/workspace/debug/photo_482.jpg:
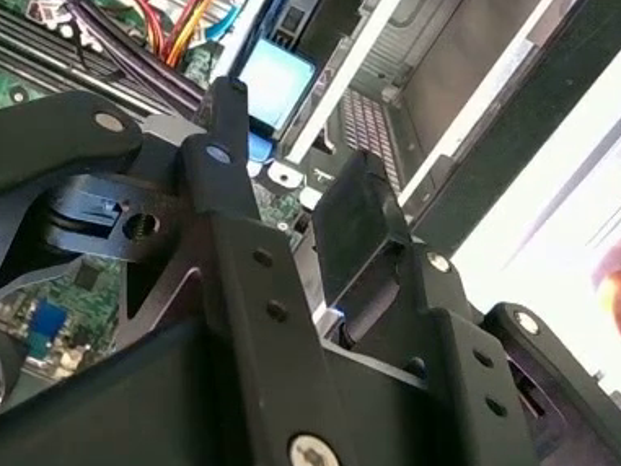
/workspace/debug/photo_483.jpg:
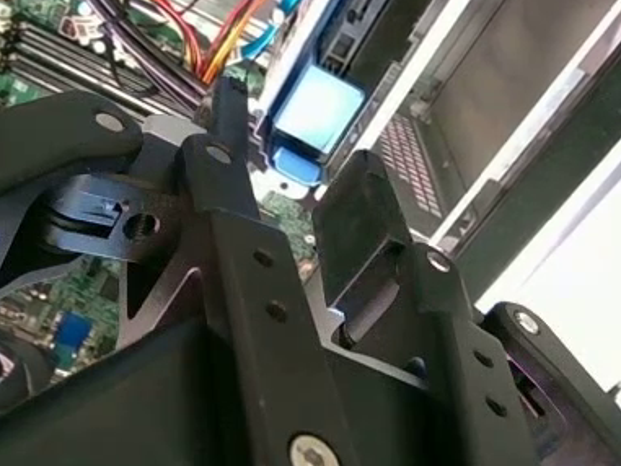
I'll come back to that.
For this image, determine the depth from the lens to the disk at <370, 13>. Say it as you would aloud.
Eight inches.

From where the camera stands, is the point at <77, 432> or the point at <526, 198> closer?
The point at <77, 432>.

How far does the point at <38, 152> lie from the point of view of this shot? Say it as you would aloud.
Four inches.

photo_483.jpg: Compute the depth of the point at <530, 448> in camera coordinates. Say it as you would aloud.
Three inches.

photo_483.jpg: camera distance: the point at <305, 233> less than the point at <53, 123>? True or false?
False.

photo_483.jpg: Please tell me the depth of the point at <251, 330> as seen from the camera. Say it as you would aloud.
Three inches.

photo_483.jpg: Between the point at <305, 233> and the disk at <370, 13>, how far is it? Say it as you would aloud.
Nine inches.

